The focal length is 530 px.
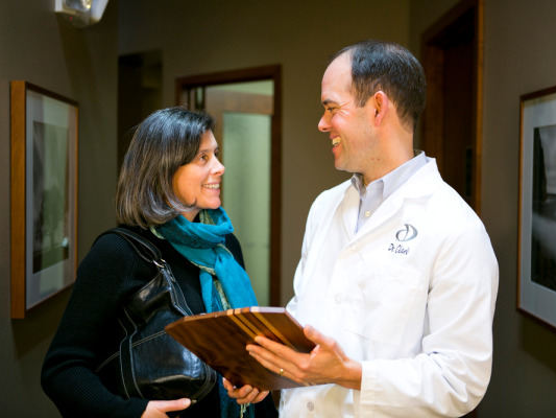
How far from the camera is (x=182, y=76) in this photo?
14.0ft

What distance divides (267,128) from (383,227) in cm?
369

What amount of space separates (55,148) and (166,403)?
144cm

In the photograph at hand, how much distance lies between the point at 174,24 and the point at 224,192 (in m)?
1.52

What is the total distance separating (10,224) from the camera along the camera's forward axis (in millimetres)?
1897

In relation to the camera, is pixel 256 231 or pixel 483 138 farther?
pixel 256 231

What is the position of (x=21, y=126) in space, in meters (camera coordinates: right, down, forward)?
(-0.91, -0.29, 1.87)

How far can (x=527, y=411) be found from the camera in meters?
1.77

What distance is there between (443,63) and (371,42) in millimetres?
1770

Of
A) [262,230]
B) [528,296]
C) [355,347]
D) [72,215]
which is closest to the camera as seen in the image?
[355,347]

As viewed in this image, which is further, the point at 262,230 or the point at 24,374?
the point at 262,230

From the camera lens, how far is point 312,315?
1341mm

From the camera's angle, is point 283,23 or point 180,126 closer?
point 180,126

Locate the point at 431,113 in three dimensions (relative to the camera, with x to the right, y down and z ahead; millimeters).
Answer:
(876, -545, 2993)

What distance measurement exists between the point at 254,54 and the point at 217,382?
2.93m

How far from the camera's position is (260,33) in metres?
3.85

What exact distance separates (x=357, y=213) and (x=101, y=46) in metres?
2.19

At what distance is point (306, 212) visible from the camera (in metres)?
3.68

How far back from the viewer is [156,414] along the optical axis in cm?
123

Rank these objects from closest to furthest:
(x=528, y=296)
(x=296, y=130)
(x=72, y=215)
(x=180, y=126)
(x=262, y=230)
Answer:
(x=180, y=126) → (x=528, y=296) → (x=72, y=215) → (x=296, y=130) → (x=262, y=230)

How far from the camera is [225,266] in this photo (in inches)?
61.3

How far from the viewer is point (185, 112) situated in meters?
1.54

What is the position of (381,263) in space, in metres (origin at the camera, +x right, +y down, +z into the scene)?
(0.24, 0.13, 1.22)
